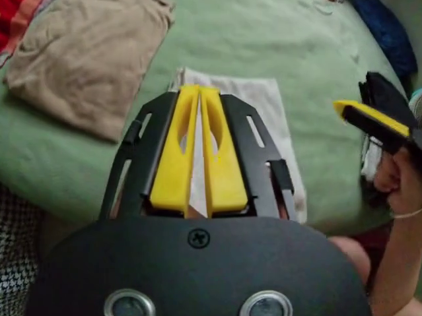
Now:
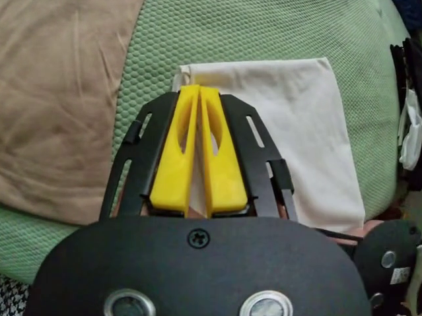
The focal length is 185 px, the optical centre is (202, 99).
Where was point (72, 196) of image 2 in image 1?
[104, 118]
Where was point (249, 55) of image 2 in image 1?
[216, 72]
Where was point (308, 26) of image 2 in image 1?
[265, 62]
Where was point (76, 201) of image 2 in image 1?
[105, 121]
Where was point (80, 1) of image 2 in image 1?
[133, 32]
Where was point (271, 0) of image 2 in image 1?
[239, 46]
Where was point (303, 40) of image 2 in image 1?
[258, 69]
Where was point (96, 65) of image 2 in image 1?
[136, 61]
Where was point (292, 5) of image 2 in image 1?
[255, 49]
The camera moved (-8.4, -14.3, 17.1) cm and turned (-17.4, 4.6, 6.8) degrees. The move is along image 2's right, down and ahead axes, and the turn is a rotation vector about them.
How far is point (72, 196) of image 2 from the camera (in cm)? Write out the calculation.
Match in image 1: (104, 118)
Lens distortion: too large to triangulate
Depth by eye: about 15.2 cm
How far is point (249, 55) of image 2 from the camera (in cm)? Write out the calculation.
Match in image 1: (216, 72)
Lens distortion: small
Without the rotation = (216, 72) rotated by (17.4, -4.6, -6.8) degrees = (194, 9)
Disparity in x = 194 - 249 = -55 px
Pixels from centre = 194 - 202 = -8 px
Depth = (focal length * move right - pixels from centre * move ahead) / disparity = (185 * (-8.4) - (-8) * 17.1) / (-55) = (-1554 - (-136.8)) / (-55) = -1417.2 / (-55) = 25.8 cm
